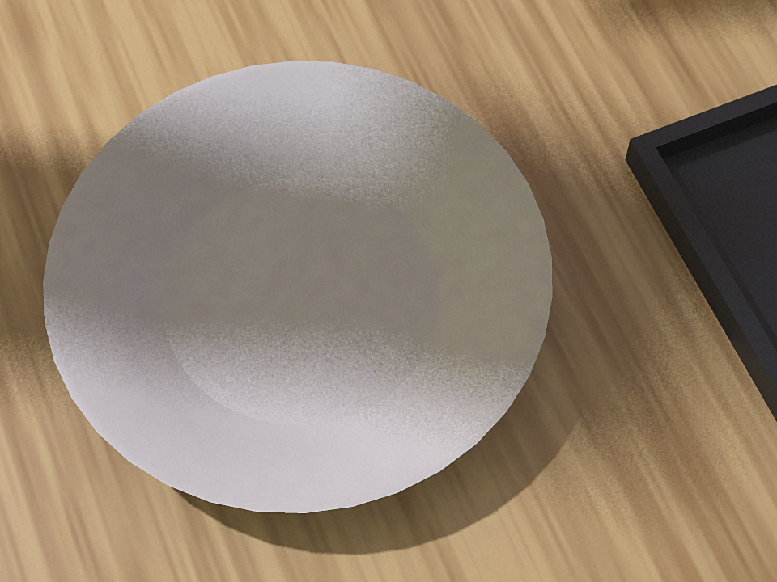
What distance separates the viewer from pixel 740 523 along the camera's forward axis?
0.48 metres

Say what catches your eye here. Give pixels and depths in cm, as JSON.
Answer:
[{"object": "plate", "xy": [297, 287], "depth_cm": 51.1}]

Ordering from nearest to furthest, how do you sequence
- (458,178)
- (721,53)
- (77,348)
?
1. (77,348)
2. (458,178)
3. (721,53)

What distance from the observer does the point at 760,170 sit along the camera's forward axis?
0.53m

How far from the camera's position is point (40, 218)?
1.734 feet

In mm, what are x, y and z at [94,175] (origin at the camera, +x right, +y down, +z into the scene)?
(-98, -39, 510)

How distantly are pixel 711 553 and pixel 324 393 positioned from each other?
13.2cm

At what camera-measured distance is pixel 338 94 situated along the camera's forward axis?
52.9cm

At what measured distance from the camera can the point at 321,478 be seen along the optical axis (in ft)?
1.53

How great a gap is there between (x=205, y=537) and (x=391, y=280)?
0.346 feet

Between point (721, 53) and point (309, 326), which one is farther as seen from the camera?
point (721, 53)

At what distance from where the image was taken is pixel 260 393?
0.49 meters

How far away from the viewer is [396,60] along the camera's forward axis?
0.56 metres

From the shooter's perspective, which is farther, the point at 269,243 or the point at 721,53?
the point at 721,53

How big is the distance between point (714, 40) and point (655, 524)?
0.19 m

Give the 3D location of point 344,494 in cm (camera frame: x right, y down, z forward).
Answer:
(-1.3, 6.1, 46.0)

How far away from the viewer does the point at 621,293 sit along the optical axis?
0.51 metres

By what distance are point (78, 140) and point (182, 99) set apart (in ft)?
0.15
